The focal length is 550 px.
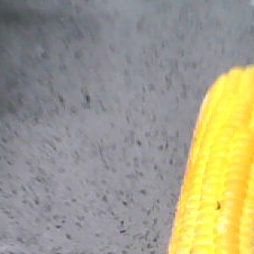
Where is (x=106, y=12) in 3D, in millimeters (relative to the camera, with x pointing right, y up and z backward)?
(-12, 65, -323)

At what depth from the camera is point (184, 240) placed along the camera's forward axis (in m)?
0.191

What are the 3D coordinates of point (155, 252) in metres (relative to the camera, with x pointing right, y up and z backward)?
(0.012, -0.054, -0.234)

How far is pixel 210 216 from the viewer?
190 mm

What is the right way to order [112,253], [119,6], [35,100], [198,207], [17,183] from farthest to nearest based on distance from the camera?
[119,6], [35,100], [17,183], [112,253], [198,207]

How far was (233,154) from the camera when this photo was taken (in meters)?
0.203

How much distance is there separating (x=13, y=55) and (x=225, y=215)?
6.92 inches

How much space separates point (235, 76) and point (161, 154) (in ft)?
0.175

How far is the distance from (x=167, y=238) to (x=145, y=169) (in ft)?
0.122

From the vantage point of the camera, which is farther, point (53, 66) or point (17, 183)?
point (53, 66)

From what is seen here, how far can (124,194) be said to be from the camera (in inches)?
9.92

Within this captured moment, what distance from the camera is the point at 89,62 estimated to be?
0.303 metres

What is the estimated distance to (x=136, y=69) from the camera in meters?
0.295

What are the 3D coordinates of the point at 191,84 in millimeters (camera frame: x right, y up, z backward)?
(33, 21, -282)

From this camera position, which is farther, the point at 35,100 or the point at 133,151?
the point at 35,100

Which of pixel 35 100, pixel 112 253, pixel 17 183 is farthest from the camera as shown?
pixel 35 100

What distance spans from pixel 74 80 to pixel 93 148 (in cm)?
4.7

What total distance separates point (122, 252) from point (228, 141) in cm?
6.9

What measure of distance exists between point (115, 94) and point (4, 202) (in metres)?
0.079

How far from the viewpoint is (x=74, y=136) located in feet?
0.905

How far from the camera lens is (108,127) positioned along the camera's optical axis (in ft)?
0.904

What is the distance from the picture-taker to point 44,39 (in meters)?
0.319
